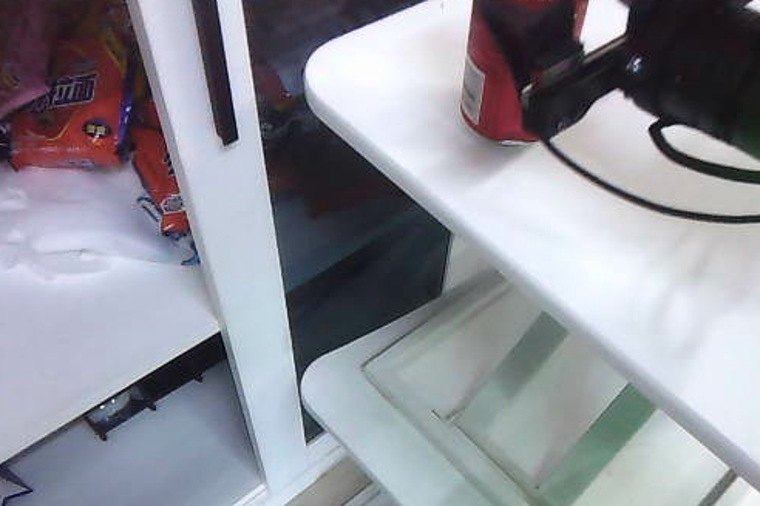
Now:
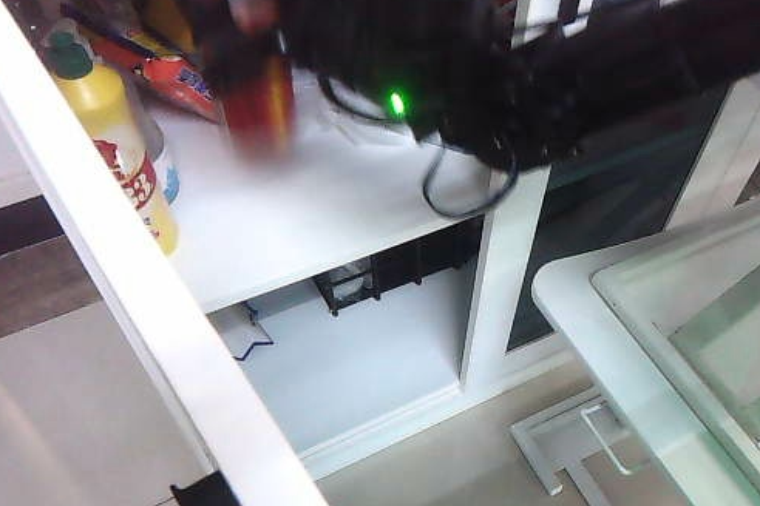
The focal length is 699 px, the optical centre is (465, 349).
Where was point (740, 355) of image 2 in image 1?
[528, 426]
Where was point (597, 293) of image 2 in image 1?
[371, 386]
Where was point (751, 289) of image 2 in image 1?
[522, 360]
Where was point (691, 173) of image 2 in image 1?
[452, 233]
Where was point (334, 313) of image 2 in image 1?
[103, 438]
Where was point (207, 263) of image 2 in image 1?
out of view
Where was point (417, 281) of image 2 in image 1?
[198, 378]
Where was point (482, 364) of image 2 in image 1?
[283, 462]
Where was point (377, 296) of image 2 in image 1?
[152, 406]
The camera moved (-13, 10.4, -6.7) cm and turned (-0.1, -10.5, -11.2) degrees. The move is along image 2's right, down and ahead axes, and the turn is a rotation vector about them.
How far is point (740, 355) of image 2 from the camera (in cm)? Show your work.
Same point in image 1: (528, 426)
Lens distortion: small
Without the rotation = (528, 426) rotated by (0.1, 10.5, 11.2) degrees = (643, 451)
Disparity in x = 643 - 740 = -97 px
Pixels from centre = 643 - 465 = 178 px
Depth = (focal length * move right - pixels from centre * move ahead) / disparity = (699 * (-13) - 178 * (-6.7)) / (-97) = (-9087 - (-1192.6)) / (-97) = -7894.4 / (-97) = 81.4 cm
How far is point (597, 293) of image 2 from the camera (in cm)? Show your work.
Same point in image 1: (371, 386)
Lens distortion: small
Without the rotation = (371, 386) rotated by (0.1, 10.5, 11.2) degrees = (494, 378)
Disparity in x = 494 - 597 = -103 px
Pixels from centre = 494 - 465 = 29 px
Depth = (focal length * move right - pixels from centre * move ahead) / disparity = (699 * (-13) - 29 * (-6.7)) / (-103) = (-9087 - (-194.3)) / (-103) = -8892.7 / (-103) = 86.3 cm
